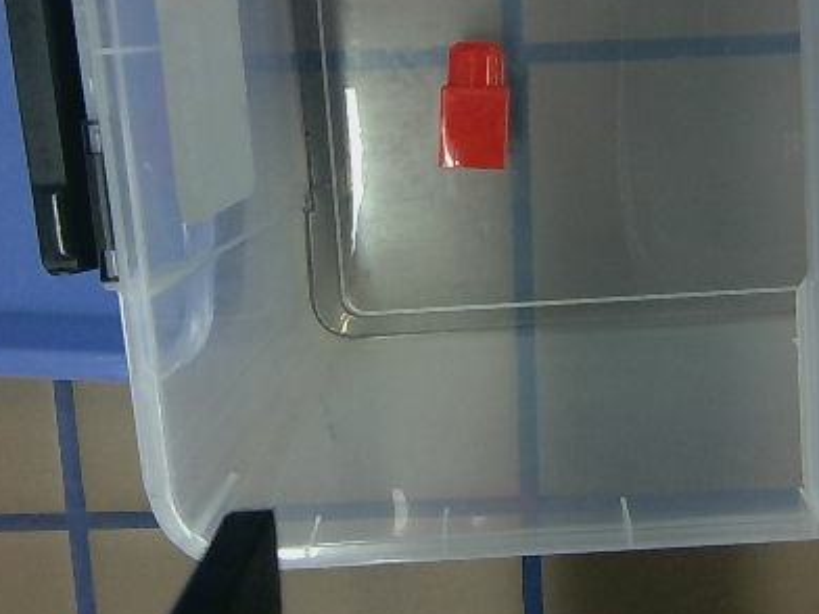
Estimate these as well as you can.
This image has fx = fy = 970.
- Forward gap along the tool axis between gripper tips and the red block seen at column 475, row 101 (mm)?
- 287 millimeters ahead.
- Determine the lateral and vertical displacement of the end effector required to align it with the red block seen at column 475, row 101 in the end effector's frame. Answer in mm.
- You'd move 22 millimeters left and 61 millimeters up.
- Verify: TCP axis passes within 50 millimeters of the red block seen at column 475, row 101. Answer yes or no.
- no
